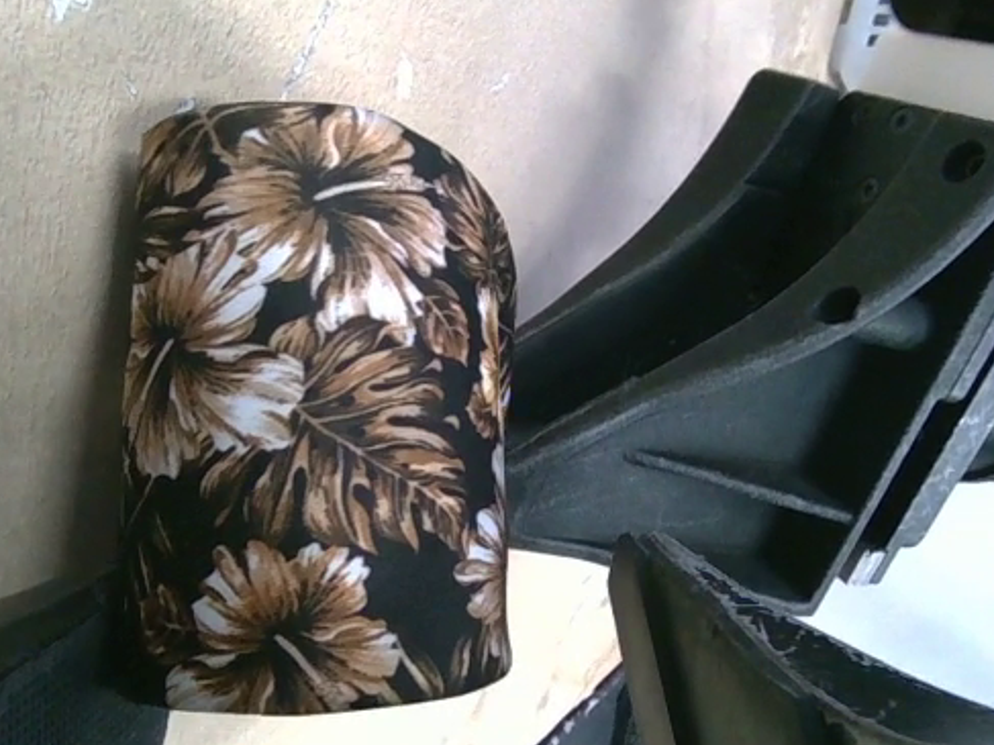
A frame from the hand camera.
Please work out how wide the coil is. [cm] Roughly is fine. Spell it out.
Five centimetres
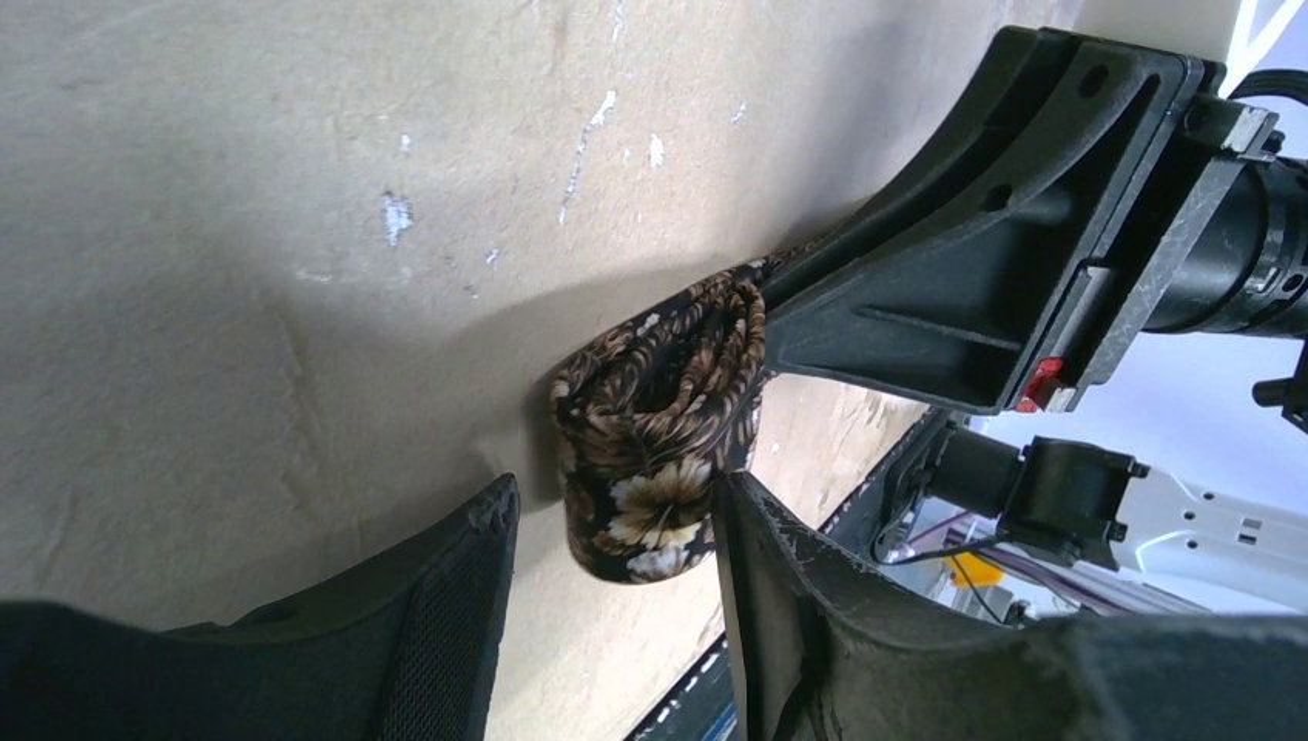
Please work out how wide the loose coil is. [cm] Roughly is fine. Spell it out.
Five centimetres
